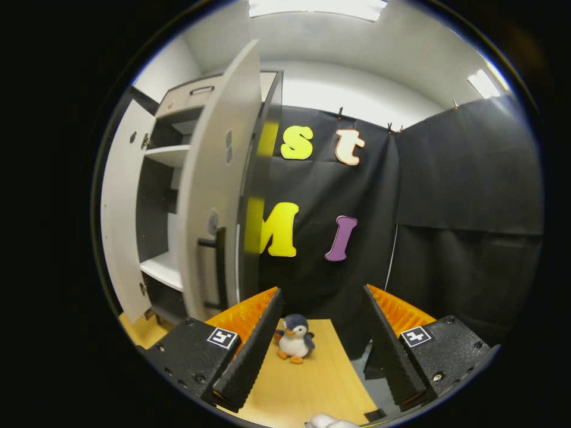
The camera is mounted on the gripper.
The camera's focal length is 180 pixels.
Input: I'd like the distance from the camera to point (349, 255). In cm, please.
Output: 102 cm
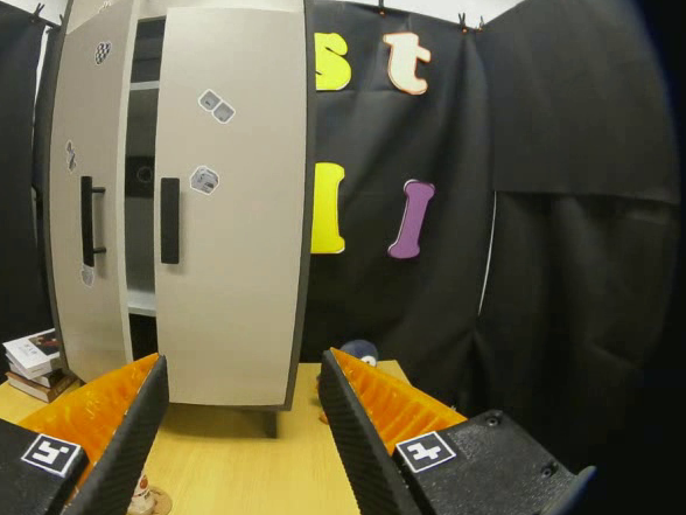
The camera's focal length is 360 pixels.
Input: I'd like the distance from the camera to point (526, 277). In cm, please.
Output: 110 cm
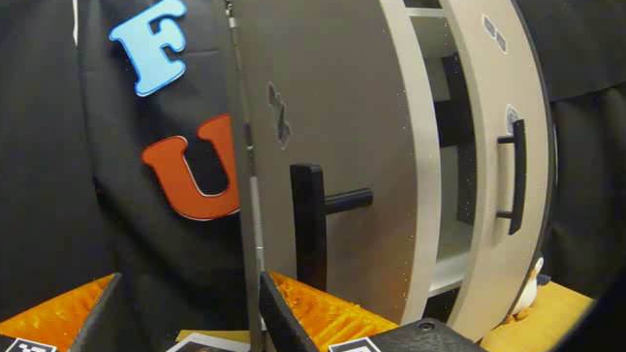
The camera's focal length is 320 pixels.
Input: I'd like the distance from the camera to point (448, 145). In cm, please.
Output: 67 cm
